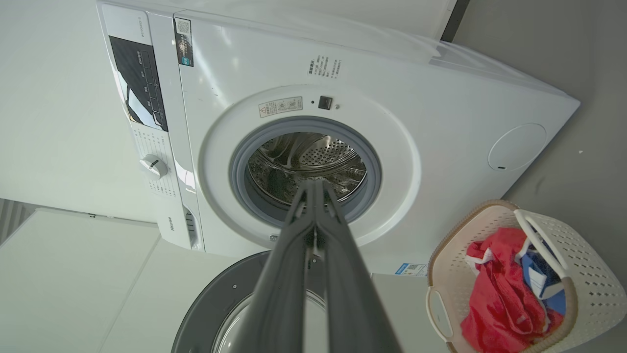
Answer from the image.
Q1. depth of the spot at (349, 36)
A1. 42.9 centimeters

Q2. Give me the depth of the spot at (487, 136).
A2. 44.7 centimeters

Q3. If I drew a straight line from the spot at (207, 59) to the spot at (230, 131), how long would it be?
A3. 13.5 centimeters

Q4. Find the depth of the spot at (571, 264).
A4. 31.5 centimeters

Q5. What is the range offset of the spot at (434, 246) behind the spot at (230, 131)?
A5. 19.8 centimeters

